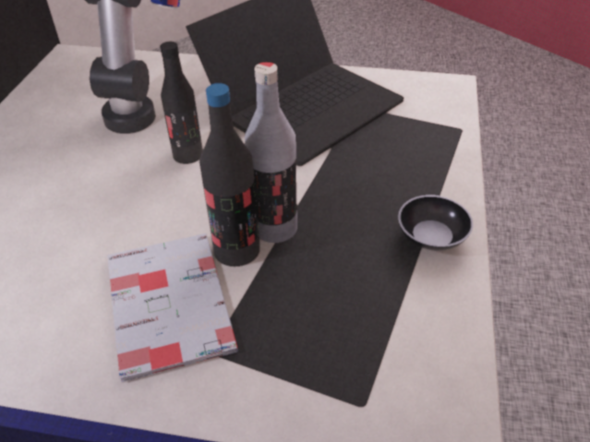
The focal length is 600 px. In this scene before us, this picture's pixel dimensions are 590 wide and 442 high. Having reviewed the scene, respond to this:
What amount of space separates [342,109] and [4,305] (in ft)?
2.407

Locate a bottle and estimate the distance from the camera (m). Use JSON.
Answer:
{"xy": [272, 161], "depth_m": 0.867}

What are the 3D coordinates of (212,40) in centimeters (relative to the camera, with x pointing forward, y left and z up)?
(119.7, 16.5, 36.4)

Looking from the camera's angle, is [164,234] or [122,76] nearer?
[164,234]

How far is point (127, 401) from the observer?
78.4 centimetres

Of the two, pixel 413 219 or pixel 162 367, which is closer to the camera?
pixel 162 367

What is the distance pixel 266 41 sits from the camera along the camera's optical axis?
1273 millimetres

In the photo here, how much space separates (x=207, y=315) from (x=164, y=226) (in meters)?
0.219

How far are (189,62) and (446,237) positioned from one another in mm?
782

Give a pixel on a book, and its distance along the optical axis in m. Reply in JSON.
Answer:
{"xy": [168, 307], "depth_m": 0.880}

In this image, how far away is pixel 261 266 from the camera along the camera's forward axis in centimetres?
95.0

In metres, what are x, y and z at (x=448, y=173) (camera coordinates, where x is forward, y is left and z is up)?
(1.108, -0.285, 0.089)

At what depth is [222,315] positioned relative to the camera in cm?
86.9

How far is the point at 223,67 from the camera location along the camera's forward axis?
3.989ft

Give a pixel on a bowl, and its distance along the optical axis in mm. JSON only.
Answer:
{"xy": [435, 222], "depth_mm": 1008}

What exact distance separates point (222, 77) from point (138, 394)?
26.61 inches

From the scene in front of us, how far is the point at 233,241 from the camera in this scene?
91.0cm

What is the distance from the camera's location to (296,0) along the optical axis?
1.313m

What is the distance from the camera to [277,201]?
92.3cm
